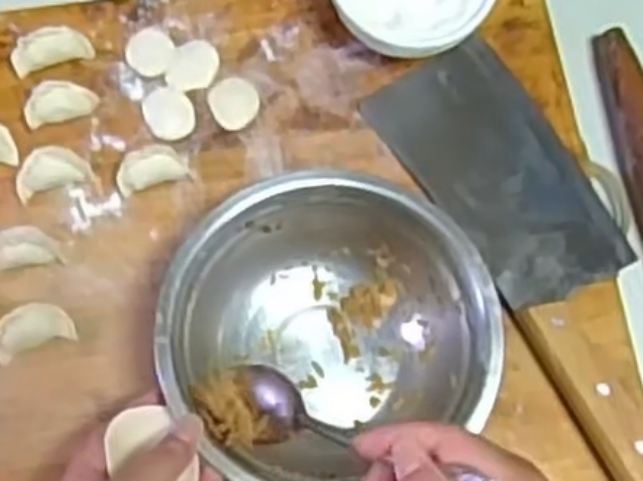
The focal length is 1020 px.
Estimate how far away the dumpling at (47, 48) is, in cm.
61.9
